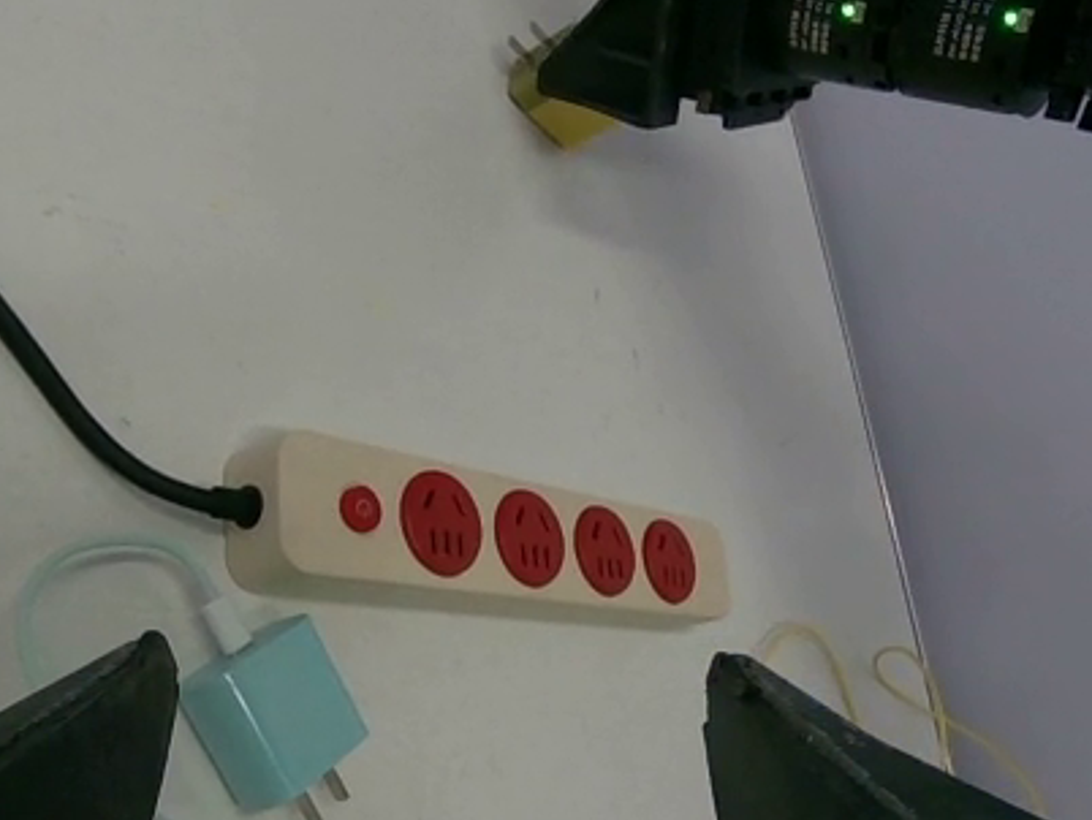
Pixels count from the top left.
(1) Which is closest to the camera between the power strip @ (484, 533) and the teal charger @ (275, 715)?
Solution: The teal charger.
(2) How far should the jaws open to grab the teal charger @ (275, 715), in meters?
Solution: Approximately 0.04m.
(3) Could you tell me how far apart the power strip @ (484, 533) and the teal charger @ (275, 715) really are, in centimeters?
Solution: Approximately 11cm.
